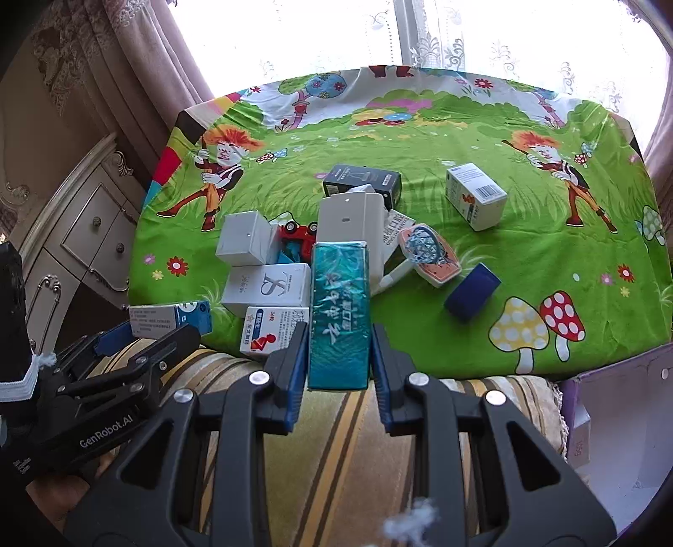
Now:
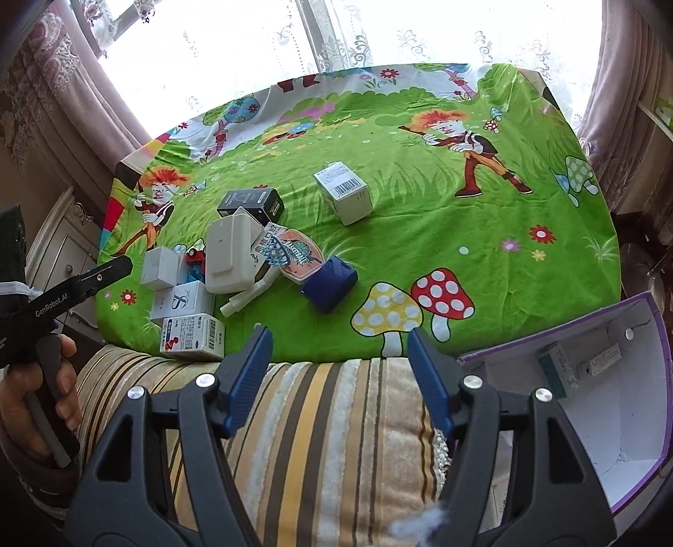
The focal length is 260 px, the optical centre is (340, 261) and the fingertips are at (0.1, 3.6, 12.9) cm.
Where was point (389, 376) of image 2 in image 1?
[539, 396]
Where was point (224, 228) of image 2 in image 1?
[352, 206]
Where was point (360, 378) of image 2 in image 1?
[520, 399]
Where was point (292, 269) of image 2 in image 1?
[431, 268]
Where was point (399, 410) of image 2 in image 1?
[552, 430]
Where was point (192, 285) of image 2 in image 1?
[296, 269]
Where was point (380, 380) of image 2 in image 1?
[535, 400]
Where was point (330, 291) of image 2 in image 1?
[480, 300]
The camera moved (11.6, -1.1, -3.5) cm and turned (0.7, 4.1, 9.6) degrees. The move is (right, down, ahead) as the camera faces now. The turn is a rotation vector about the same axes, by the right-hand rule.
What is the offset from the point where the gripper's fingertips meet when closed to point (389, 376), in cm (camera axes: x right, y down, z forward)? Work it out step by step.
In image 1: (539, 396)
Lens distortion: too large to triangulate
Estimated depth ≈ 17.9 cm
Right of the camera ≈ 3.7 cm
Down from the camera ≈ 8.6 cm
Offset = (right, down, depth) - fingertips = (3.7, 8.6, 17.9) - (0.1, 3.6, 12.9) = (3.6, 5.0, 5.0) cm
Between the fingers? no
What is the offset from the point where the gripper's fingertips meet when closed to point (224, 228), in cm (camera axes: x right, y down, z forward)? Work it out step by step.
In image 1: (352, 206)
Lens distortion: too large to triangulate
Estimated depth ≈ 27.0 cm
Right of the camera ≈ -13.1 cm
Down from the camera ≈ -3.7 cm
Offset = (right, down, depth) - fingertips = (-13.1, -3.7, 27.0) - (0.1, 3.6, 12.9) = (-13.2, -7.3, 14.1) cm
Between the fingers? no
